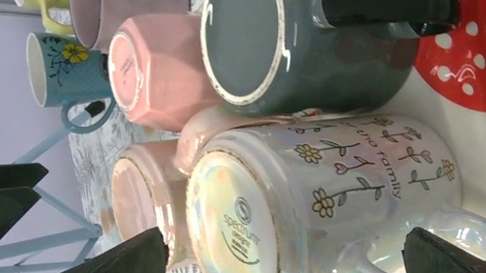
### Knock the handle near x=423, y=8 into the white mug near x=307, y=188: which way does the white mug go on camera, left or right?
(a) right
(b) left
(b) left

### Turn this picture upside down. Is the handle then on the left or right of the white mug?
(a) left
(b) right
(a) left

